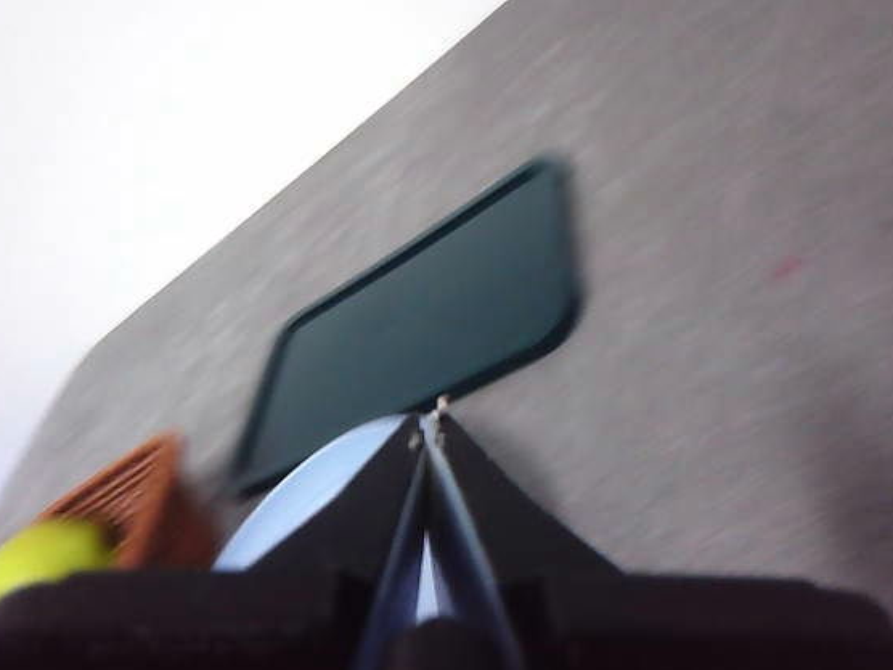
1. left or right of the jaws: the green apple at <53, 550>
Left.
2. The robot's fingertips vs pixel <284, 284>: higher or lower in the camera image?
Lower.
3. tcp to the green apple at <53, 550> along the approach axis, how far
Approximately 245 mm.
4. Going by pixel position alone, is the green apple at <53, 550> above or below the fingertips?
Below.
